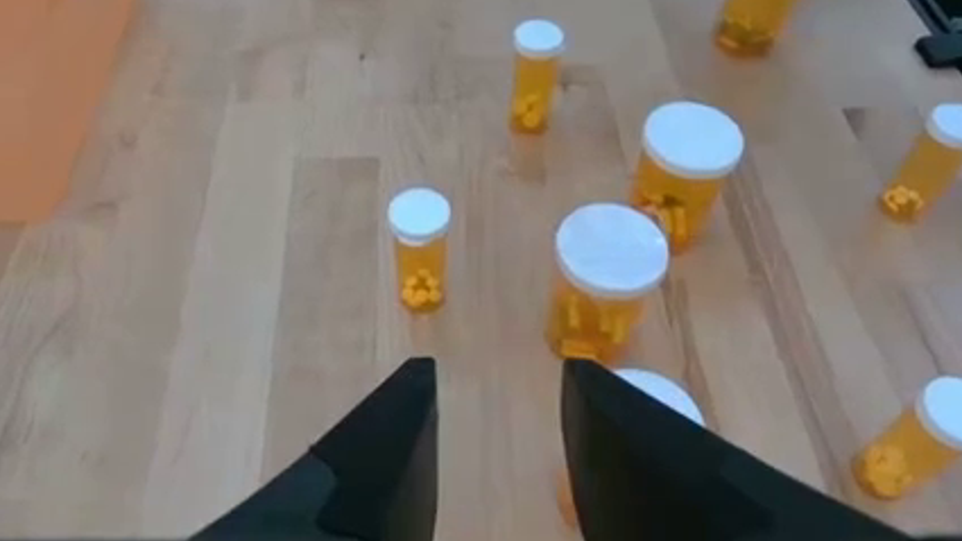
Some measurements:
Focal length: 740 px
Measured against the claw, the broad round white cap at <960, 415> lies right.
Projected onto the approach axis, the distance from the fingertips to the broad round white cap at <960, 415> comes to 12.5 cm.
